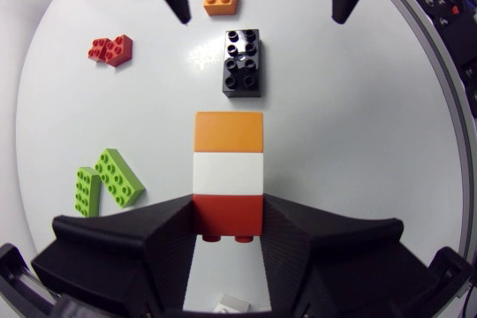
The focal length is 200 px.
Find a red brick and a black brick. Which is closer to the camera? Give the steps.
Red brick: at (110, 49), depth ~ 20.6 cm
Black brick: at (242, 60), depth ~ 16.3 cm
Comparison: 16.3 < 20.6
Closer: black brick
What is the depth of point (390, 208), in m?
0.138
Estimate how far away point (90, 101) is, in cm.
23.4
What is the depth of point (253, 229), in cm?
8.3
